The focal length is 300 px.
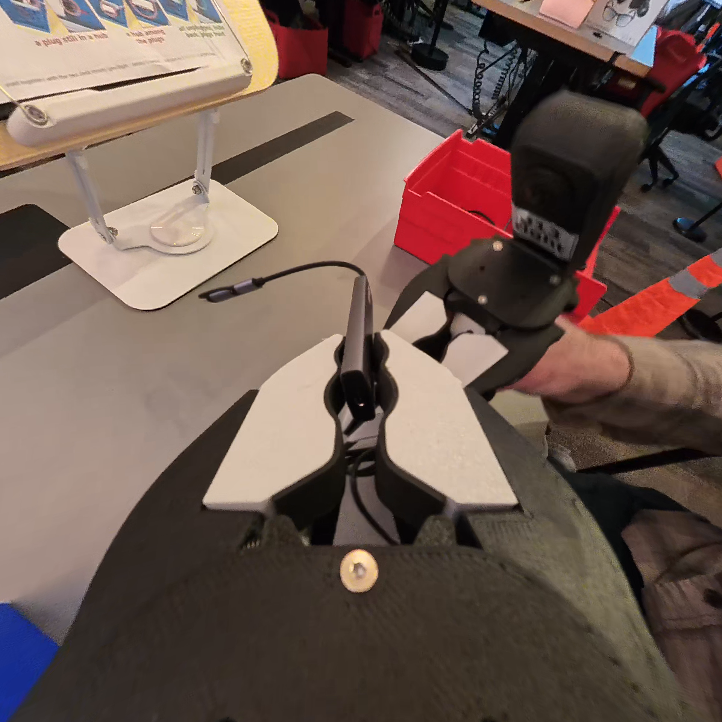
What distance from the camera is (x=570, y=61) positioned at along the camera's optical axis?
1241mm

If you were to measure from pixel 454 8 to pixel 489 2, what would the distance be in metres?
4.739

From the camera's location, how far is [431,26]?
11.742 ft

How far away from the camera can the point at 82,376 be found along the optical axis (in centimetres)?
29.6

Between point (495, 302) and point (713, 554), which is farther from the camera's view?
point (713, 554)

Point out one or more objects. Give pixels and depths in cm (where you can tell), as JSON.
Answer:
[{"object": "grey plug", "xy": [230, 291], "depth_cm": 37.1}, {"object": "white stand", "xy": [168, 242], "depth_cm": 38.4}, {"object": "orange cone", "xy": [664, 297], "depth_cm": 112.0}, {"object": "grey table", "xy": [117, 371], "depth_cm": 30.5}, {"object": "red bin", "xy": [449, 203]}, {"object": "slim grey usb-c hub", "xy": [357, 332], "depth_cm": 12.0}]

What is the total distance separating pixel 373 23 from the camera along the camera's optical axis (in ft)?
8.469

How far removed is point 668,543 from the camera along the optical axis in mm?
317

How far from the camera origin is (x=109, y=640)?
44mm

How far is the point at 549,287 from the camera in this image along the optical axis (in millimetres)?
175

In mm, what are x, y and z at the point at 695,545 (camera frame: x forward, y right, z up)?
(316, 348, -192)

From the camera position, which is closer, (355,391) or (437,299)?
(355,391)

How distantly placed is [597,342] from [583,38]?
5.506 feet

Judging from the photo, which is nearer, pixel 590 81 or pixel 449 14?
pixel 590 81

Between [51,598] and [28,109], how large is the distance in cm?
33.7

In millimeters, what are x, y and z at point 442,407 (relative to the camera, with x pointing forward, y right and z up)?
(86, 23, -13)

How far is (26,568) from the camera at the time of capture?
22.3 centimetres

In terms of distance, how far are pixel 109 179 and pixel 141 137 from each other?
4.76 inches
